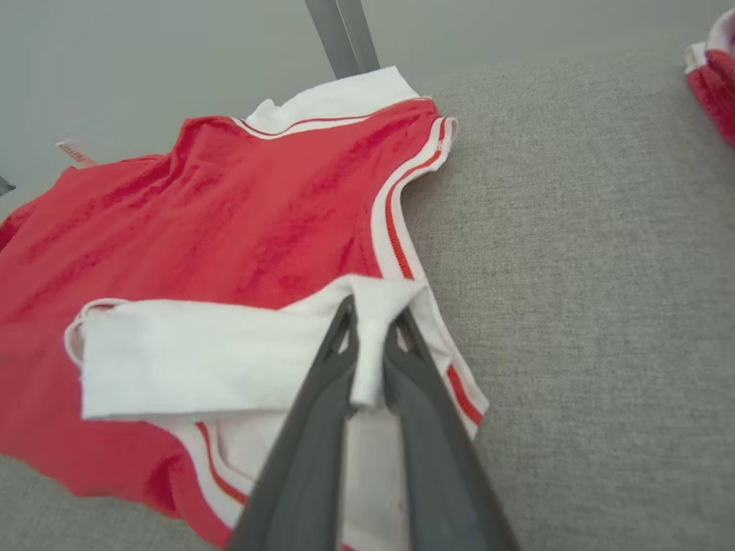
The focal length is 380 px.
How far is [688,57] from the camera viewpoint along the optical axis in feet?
0.650

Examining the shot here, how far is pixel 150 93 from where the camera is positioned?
0.676 m

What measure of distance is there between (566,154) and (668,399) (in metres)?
0.120

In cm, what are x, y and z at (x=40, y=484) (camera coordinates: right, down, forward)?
(-15.5, 9.9, 16.9)

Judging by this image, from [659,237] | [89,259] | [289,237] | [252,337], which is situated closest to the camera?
[252,337]

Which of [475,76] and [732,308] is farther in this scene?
[475,76]

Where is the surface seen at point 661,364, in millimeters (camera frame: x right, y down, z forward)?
(93, 28, 120)

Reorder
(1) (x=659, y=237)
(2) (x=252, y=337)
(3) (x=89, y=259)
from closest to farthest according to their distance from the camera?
(2) (x=252, y=337)
(1) (x=659, y=237)
(3) (x=89, y=259)

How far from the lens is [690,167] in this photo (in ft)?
0.522

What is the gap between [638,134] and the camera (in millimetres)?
180

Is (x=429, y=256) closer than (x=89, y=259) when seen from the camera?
Yes

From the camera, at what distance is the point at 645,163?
0.548 ft

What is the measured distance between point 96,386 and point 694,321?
0.192 m

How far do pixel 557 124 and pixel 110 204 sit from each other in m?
0.317

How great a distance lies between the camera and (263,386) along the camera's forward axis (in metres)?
0.113

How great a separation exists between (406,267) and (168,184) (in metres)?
0.219

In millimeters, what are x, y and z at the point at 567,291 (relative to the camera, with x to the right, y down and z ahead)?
(75, 6, 143)

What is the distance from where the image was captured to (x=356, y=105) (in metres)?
0.270

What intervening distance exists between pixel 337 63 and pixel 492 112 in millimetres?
439

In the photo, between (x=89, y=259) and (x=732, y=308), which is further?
(x=89, y=259)

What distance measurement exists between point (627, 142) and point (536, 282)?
91mm

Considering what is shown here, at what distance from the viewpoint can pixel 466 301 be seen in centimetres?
15.3

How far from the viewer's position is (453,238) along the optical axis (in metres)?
0.174
